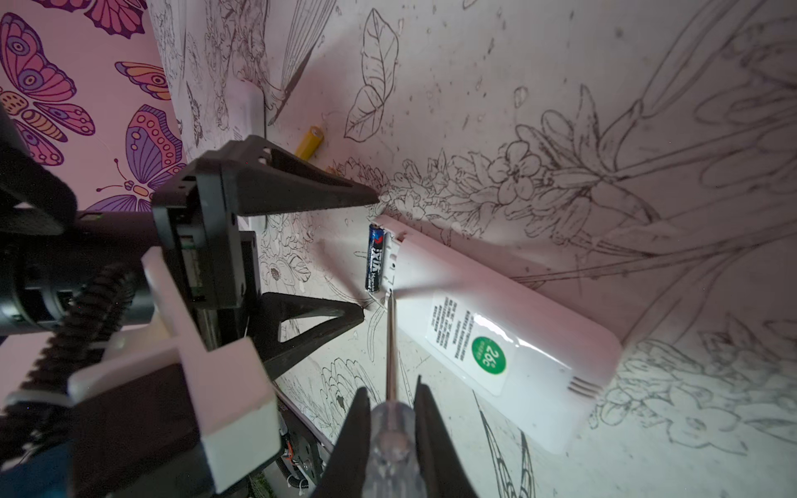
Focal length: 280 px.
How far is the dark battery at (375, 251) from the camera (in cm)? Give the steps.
Real size ≈ 4.2 cm
Edges: (372, 292), (377, 225)
Size in the image = √((377 − 372)² + (292 − 225)²) = 67 px
Depth = focal length × real size / size in the image = 280 × 4.2 / 67 = 17.6 cm
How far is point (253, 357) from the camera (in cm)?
9.4
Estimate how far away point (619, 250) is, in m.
0.095
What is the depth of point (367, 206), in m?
0.184
